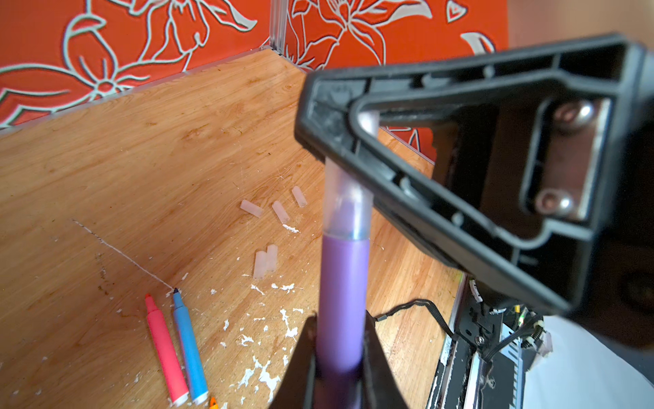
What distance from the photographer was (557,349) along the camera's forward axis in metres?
0.400

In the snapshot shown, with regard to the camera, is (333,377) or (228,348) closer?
(333,377)

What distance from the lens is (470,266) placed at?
62 mm

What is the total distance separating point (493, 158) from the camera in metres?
0.071

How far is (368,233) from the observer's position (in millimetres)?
70

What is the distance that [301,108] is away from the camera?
57 mm

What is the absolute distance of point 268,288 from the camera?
33.2 centimetres

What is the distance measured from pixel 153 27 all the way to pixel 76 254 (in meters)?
0.419

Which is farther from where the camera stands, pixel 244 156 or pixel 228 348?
pixel 244 156

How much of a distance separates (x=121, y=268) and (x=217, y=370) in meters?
0.176

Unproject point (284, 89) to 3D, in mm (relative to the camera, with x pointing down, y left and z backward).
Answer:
(-259, 124, -593)

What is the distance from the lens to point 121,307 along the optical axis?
277mm

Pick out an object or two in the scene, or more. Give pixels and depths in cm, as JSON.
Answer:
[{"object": "purple pen", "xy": [341, 283], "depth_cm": 6.8}]

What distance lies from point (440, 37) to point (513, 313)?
0.542m

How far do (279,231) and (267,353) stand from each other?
161 mm

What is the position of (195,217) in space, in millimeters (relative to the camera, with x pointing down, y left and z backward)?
(30, 215, -358)

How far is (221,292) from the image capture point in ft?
1.028

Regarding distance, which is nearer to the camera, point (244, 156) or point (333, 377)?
point (333, 377)
